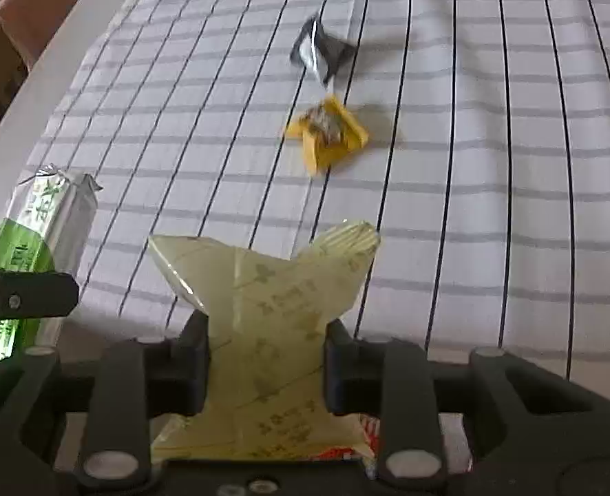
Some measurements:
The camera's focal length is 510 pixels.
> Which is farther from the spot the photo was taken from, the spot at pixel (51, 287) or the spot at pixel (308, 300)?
the spot at pixel (51, 287)
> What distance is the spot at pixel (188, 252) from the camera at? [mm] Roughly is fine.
132 millimetres
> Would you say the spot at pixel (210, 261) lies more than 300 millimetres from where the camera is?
no
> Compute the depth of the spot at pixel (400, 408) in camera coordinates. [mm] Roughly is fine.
75 millimetres
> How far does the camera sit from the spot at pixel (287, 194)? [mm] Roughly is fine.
397 millimetres
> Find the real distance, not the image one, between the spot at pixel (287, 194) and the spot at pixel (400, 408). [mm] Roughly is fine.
330 millimetres
